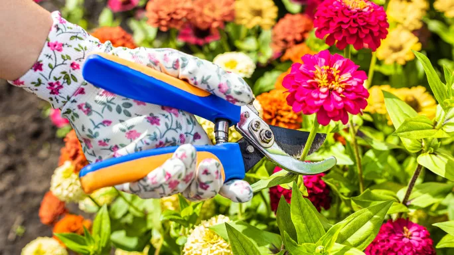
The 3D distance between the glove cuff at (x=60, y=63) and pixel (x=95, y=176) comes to 4 inches.
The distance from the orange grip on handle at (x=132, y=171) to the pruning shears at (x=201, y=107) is 3 inches.
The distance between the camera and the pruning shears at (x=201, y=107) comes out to 21 inches.
